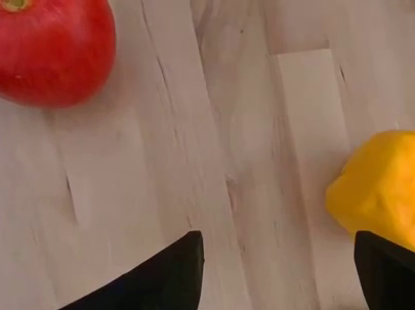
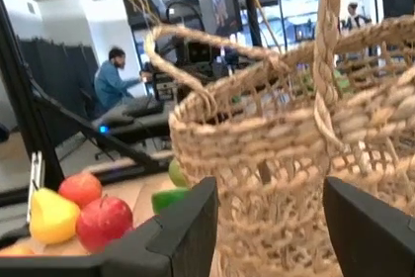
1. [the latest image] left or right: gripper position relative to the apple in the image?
right
